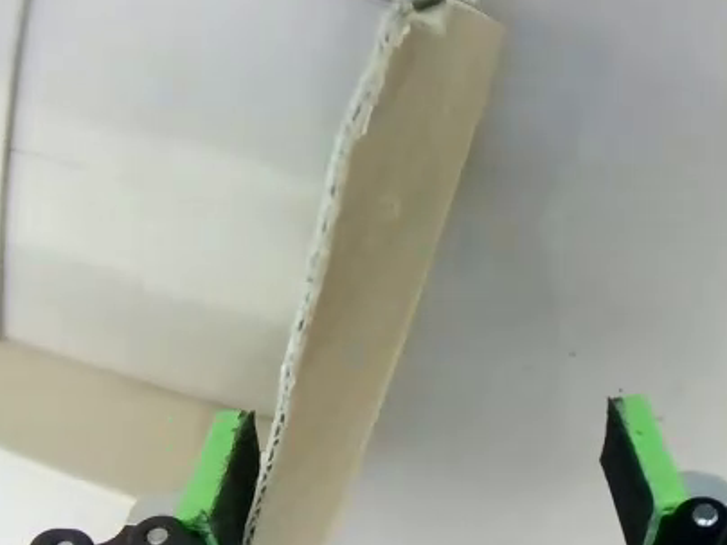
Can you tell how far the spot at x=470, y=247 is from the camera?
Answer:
The depth is 13.2 in.
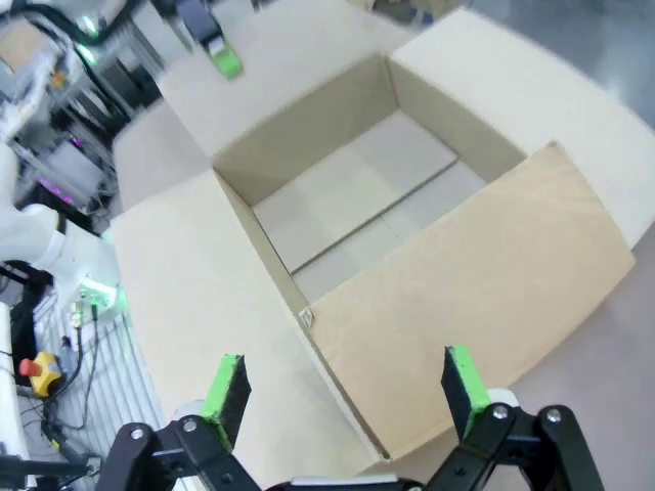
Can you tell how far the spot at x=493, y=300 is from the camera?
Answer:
The depth is 9.0 in.
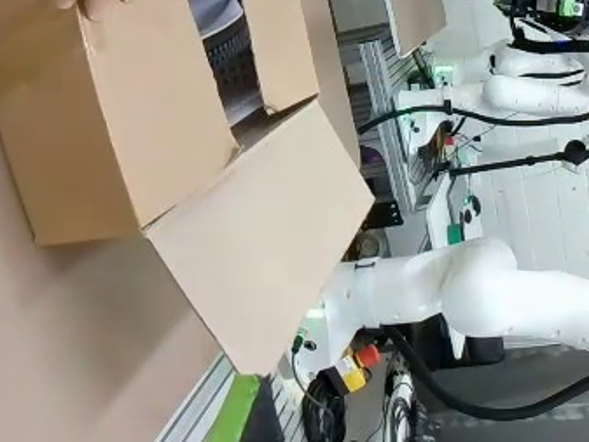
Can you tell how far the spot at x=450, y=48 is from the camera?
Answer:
The depth is 121.2 in.
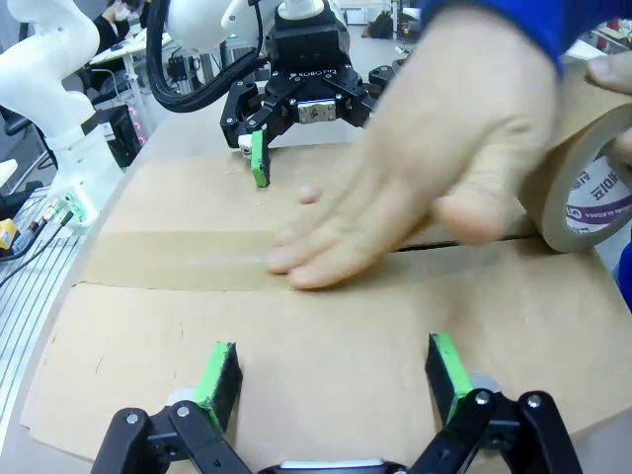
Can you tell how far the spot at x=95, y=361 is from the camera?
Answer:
The depth is 5.8 in.
